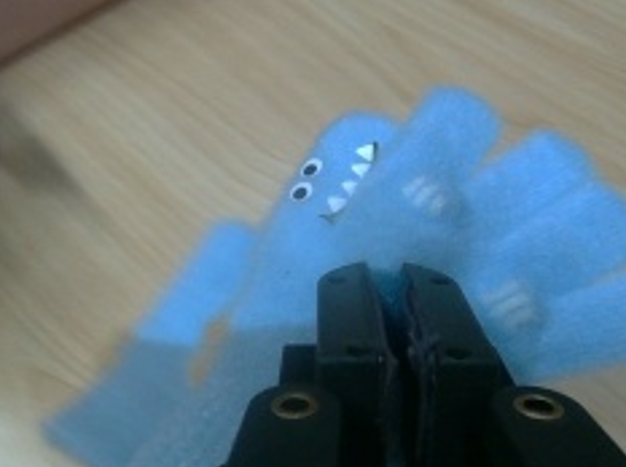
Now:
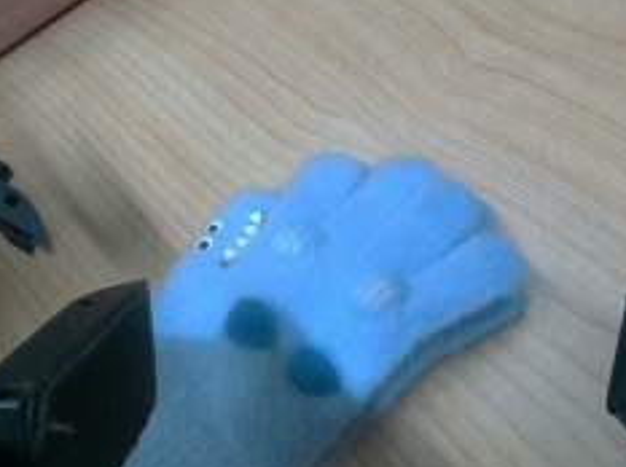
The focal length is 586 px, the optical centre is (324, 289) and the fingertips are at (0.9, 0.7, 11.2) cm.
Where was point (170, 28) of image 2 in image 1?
[135, 70]
